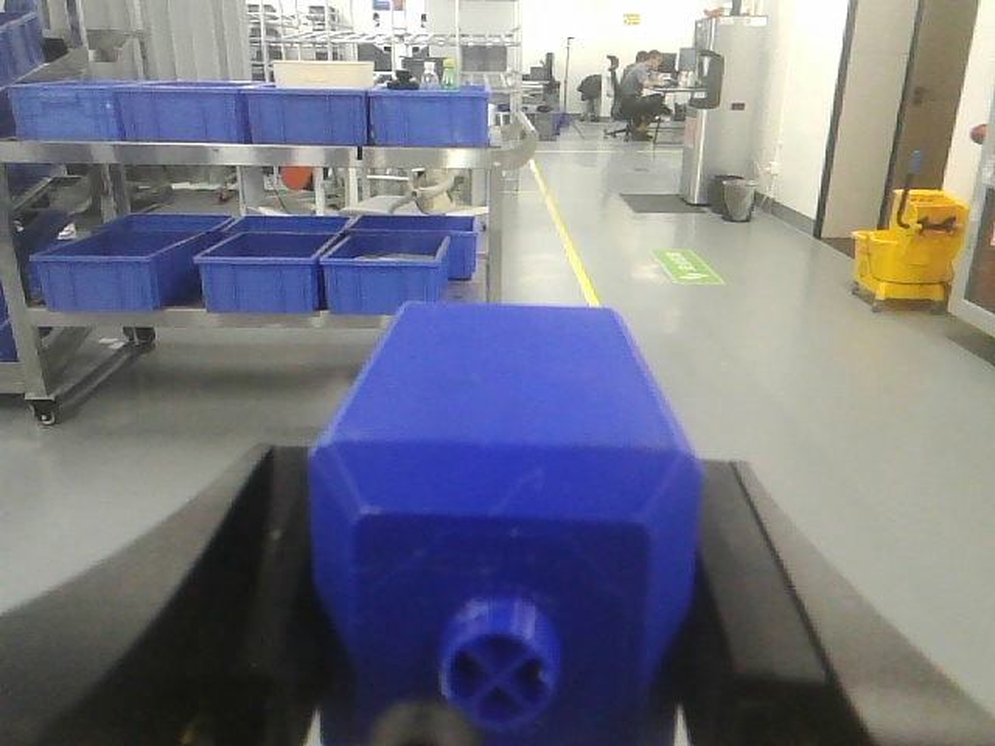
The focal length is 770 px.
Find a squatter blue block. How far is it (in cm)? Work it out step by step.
Location: (506, 473)
Endpoints: (313, 525), (695, 525)
Size in the image = 695 - 313 = 382 px
Actual size ≈ 4.1 cm
Distance from the camera = focal length · actual size / size in the image = 770 · 4.1 / 382 = 8.3 cm
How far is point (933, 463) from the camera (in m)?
2.118
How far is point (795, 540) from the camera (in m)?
0.090
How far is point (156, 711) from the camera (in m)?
0.067
